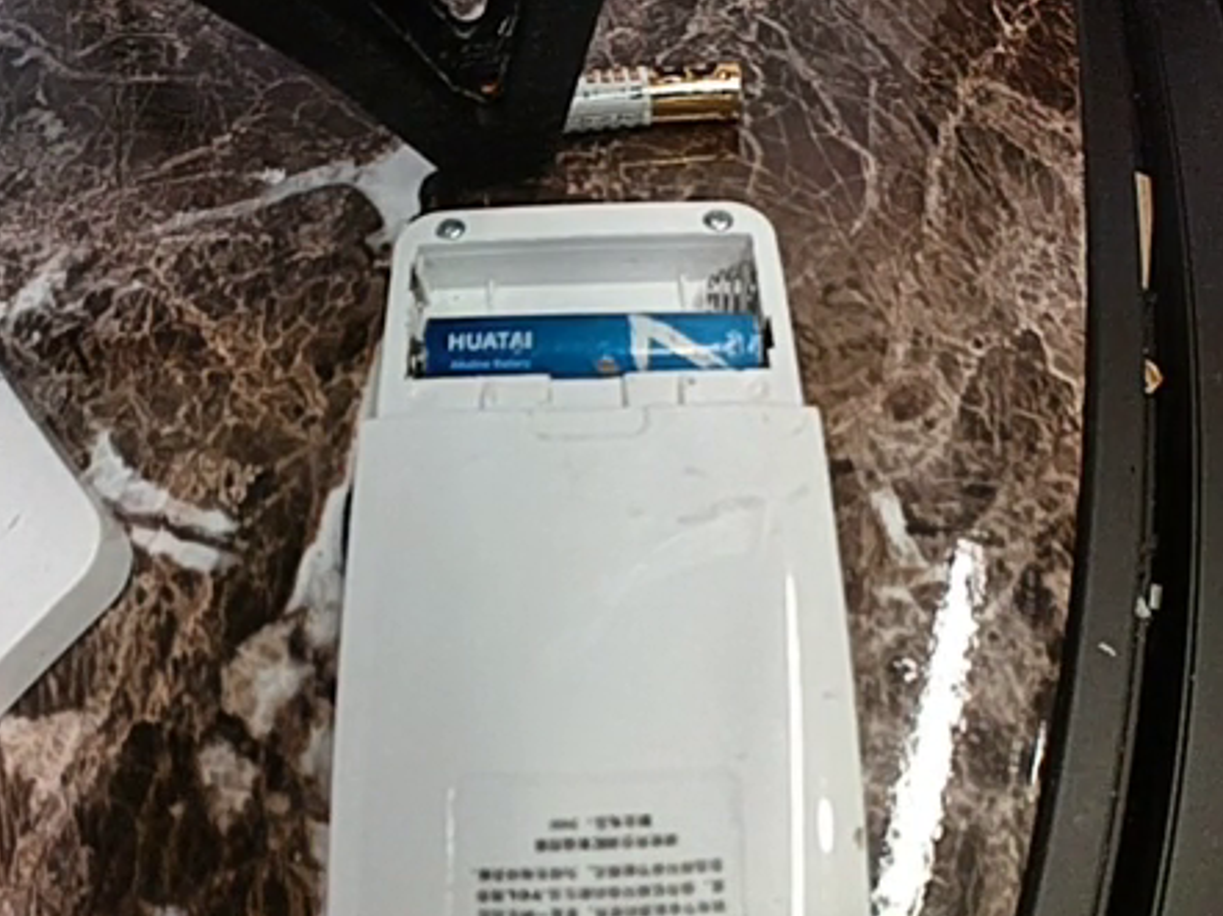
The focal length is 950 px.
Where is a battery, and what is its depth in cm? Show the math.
Location: (488, 344)
Endpoints: (421, 349), (761, 342)
Size in pixels = sqrt((761 - 421)**2 + (349 - 342)**2) = 340 px
True size ~ 4.2 cm
Distance from the camera = focal length * true size / size in pixels = 950 * 4.2 / 340 = 11.7 cm
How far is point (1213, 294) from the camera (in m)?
0.132
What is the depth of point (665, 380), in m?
0.112
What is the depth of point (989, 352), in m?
0.129
